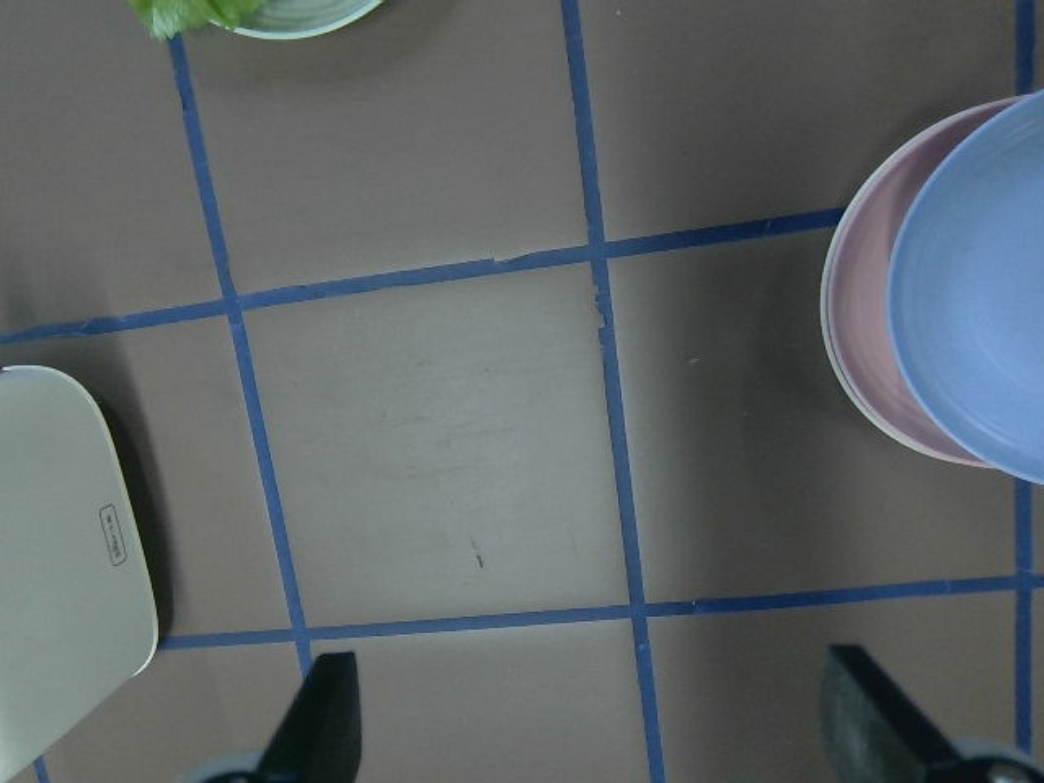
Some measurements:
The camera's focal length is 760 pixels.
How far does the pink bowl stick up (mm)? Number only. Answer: 26
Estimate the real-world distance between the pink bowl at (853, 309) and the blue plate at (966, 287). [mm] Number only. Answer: 66
